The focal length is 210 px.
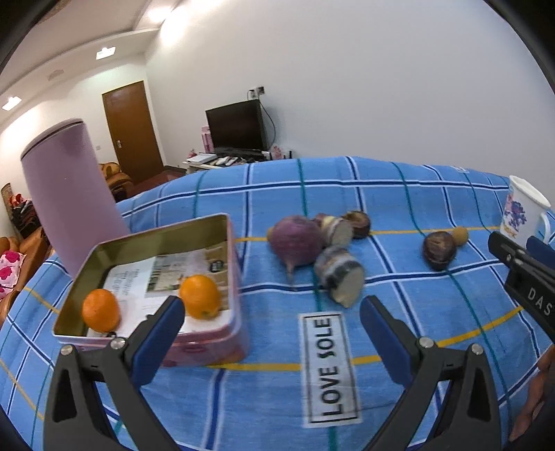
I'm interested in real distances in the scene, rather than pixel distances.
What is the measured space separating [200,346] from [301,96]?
160.9 cm

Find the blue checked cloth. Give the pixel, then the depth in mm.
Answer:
(278, 399), 113 mm

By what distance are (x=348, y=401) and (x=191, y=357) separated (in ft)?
0.379

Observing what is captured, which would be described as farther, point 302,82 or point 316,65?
point 302,82

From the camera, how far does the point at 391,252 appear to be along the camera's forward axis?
215 mm

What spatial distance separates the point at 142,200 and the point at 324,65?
1.389 meters

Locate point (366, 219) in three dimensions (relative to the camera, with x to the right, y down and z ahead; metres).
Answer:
(0.115, -0.022, 0.241)

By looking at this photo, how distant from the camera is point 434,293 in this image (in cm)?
15.8

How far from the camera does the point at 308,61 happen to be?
1067 mm

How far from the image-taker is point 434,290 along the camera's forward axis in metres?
0.160

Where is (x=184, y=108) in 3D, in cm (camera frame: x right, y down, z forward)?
(-121.7, -180.4, 237.9)

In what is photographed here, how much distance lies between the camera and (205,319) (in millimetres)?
175

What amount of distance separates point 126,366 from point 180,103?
3311 millimetres

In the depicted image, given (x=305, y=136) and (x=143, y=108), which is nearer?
(x=305, y=136)

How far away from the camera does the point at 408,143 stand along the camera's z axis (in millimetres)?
958

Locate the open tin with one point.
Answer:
(201, 347)

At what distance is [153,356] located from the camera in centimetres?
6.8

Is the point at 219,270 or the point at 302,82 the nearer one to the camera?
the point at 219,270

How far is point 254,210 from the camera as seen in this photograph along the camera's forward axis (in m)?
0.290
